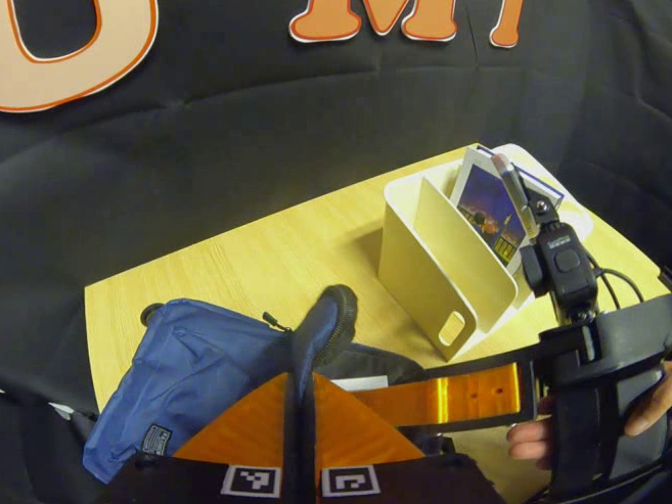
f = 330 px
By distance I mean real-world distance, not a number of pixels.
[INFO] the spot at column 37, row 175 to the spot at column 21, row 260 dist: 19 centimetres.
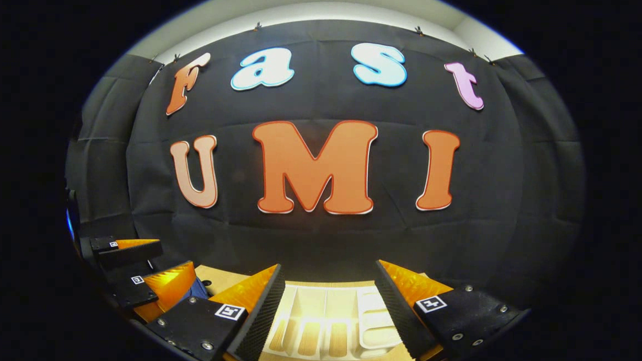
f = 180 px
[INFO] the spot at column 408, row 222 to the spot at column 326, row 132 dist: 41 centimetres.
